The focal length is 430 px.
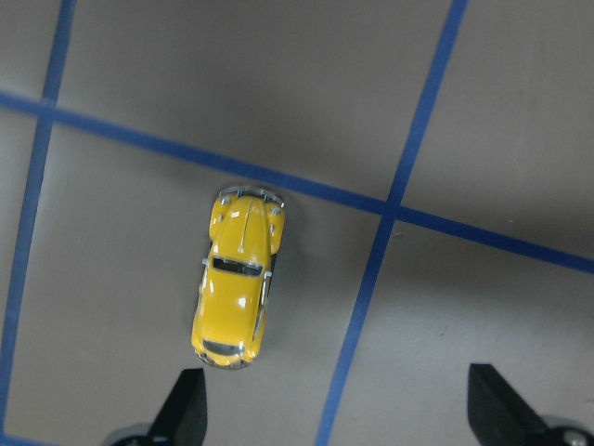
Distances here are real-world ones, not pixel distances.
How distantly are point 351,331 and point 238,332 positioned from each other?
0.289ft

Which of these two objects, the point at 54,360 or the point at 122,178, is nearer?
the point at 122,178

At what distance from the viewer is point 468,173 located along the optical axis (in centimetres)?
29.5

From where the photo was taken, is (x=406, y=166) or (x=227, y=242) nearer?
(x=227, y=242)

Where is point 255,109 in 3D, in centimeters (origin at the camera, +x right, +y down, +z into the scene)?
(-3.0, -7.5, 28.4)

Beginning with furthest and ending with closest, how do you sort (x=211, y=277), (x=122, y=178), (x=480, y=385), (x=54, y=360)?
1. (x=54, y=360)
2. (x=122, y=178)
3. (x=211, y=277)
4. (x=480, y=385)

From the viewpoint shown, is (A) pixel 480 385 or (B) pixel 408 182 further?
(B) pixel 408 182

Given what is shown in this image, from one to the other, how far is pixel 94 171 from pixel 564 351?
36.1 cm

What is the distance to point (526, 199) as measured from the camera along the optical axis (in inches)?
11.76

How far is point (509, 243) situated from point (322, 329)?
0.479 ft

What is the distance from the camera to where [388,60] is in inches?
11.07

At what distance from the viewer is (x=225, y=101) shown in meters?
0.28

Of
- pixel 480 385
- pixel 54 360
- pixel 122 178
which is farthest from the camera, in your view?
pixel 54 360

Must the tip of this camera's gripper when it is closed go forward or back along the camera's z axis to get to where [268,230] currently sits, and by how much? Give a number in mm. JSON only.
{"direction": "forward", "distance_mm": 113}

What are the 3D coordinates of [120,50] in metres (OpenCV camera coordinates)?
(-0.116, -0.110, 0.275)

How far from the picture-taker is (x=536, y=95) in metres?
0.29

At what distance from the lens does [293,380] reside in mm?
318

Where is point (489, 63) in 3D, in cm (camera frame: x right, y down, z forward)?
(12.5, -10.5, 28.3)

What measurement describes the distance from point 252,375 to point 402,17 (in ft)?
0.88

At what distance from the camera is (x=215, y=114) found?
28.4 cm

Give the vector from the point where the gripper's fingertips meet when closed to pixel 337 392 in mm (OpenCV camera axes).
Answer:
(15, 69, 160)

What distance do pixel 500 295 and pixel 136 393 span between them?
276 mm

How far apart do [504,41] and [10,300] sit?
380 mm

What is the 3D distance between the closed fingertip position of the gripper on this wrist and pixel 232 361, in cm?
13.5

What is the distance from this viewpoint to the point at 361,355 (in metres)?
0.32

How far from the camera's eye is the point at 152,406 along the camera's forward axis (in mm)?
319

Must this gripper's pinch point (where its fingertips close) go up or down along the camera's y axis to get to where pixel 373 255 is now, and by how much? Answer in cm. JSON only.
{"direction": "up", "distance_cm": 3.5}
